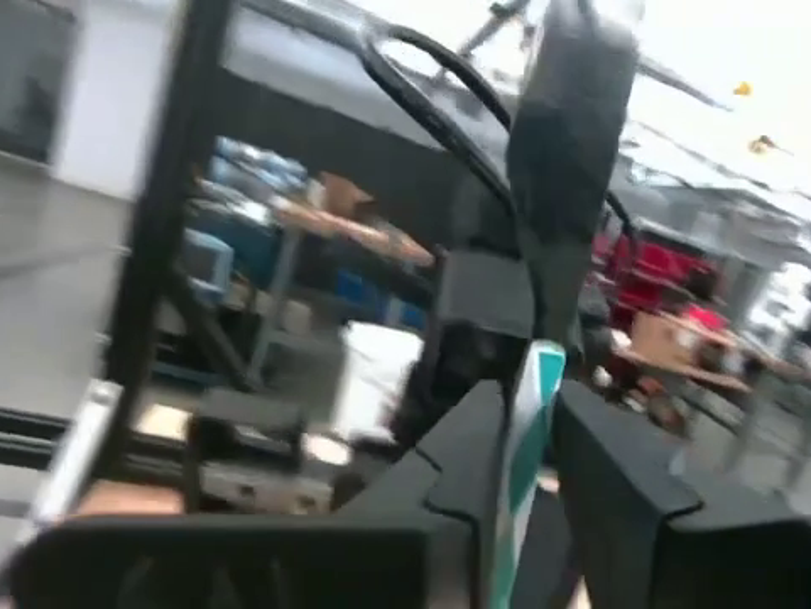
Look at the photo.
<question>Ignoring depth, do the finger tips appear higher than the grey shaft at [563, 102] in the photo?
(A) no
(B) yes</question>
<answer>A</answer>
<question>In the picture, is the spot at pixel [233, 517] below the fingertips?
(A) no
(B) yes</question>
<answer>B</answer>
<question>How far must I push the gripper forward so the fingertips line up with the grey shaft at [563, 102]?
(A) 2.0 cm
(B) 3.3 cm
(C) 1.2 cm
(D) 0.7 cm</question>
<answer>B</answer>
